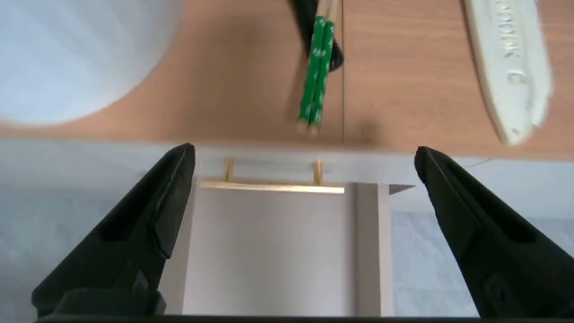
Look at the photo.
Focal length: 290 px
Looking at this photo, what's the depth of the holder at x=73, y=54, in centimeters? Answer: 14.4 cm
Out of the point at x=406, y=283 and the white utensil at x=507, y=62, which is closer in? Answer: The white utensil at x=507, y=62
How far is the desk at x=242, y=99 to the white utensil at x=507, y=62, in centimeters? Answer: 16.6 cm
